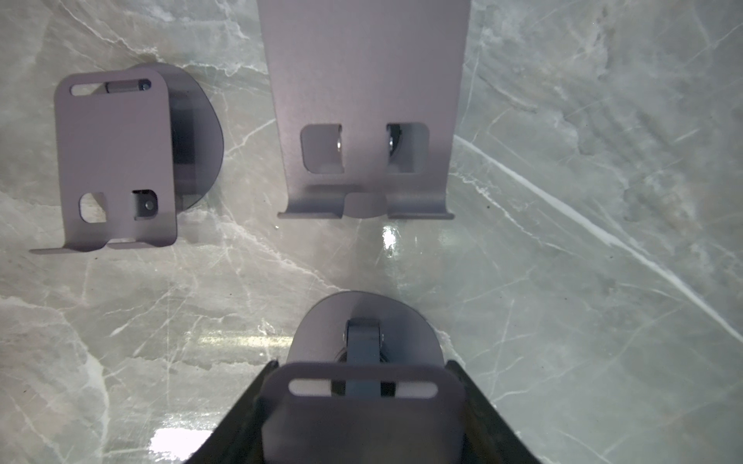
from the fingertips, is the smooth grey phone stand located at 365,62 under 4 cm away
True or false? false
